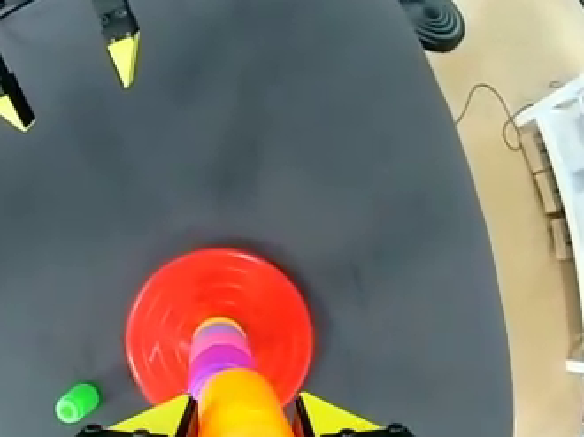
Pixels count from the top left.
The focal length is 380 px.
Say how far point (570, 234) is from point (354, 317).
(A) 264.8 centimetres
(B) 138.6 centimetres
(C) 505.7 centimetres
(B) 138.6 centimetres
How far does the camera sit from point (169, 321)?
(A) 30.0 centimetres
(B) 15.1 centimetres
(A) 30.0 centimetres
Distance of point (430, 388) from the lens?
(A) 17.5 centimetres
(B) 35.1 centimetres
(B) 35.1 centimetres
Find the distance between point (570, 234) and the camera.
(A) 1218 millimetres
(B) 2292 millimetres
(A) 1218 millimetres
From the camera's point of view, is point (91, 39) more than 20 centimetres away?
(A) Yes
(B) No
(A) Yes
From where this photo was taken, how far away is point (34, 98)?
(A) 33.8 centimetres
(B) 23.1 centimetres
(A) 33.8 centimetres
